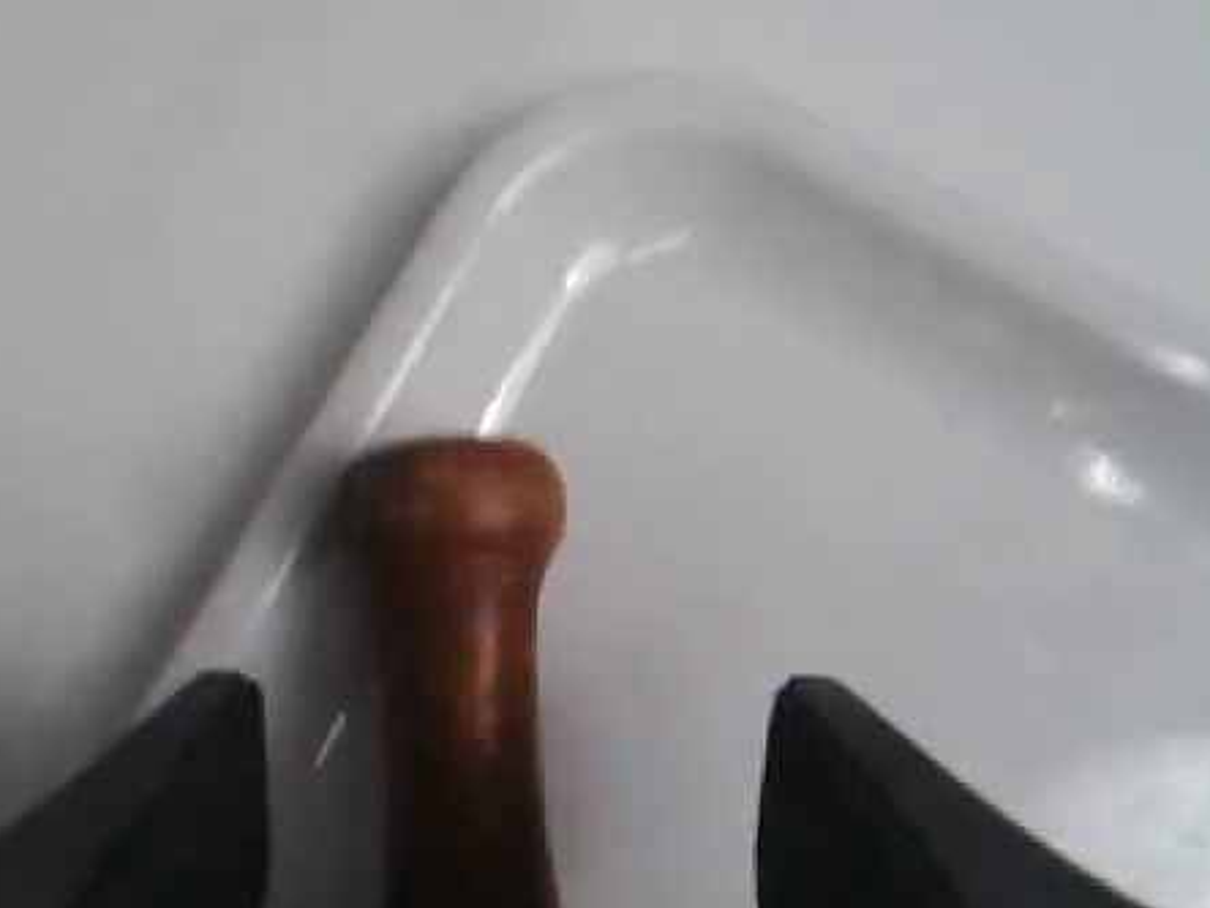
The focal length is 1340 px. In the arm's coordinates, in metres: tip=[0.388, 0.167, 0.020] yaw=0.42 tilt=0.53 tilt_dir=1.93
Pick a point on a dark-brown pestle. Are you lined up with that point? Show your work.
Dark-brown pestle: at (464, 792)
Spot straight below the gripper: (510, 835)
Offset right in the image ≈ -0.004 m
Offset up in the image ≈ 0.004 m
Image right, in the arm's axes = (cos(yaw), sin(yaw)) = (cos(0.42), sin(0.42)) = (0.913, 0.408)
Image up, in the arm's axes = (-sin(yaw), cos(yaw)) = (-0.408, 0.913)
Move = offset right × image right + offset up × image up = -0.004 × (0.913, 0.408) + 0.004 × (-0.408, 0.913) = (-0.005, 0.002) m
New position = tip + move = (0.388, 0.167) + (-0.005, 0.002) = (0.383, 0.169) m
Distance to move = √((-0.005)² + 0.002²) = 0.005 m
Lined up (within 0.02 m)? 0.005 < 0.02, so yes
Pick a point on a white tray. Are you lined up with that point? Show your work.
White tray: at (911, 413)
Spot straight below the gripper: (510, 835)
Offset right in the image ≈ 0.049 m
Offset up in the image ≈ 0.048 m
Image right, in the arm's axes = (cos(yaw), sin(yaw)) = (cos(0.42), sin(0.42)) = (0.913, 0.408)
Image up, in the arm's axes = (-sin(yaw), cos(yaw)) = (-0.408, 0.913)
Move = offset right × image right + offset up × image up = 0.049 × (0.913, 0.408) + 0.048 × (-0.408, 0.913) = (0.025, 0.064) m
New position = tip + move = (0.388, 0.167) + (0.025, 0.064) = (0.413, 0.231) m
Distance to move = √(0.025² + 0.064²) = 0.069 m
Lined up (within 0.02 m)? 0.069 ≥ 0.02, so no
